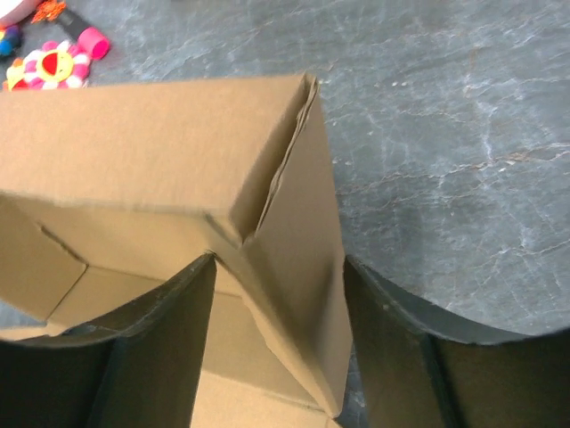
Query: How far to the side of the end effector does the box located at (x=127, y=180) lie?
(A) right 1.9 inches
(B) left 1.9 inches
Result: (B) left 1.9 inches
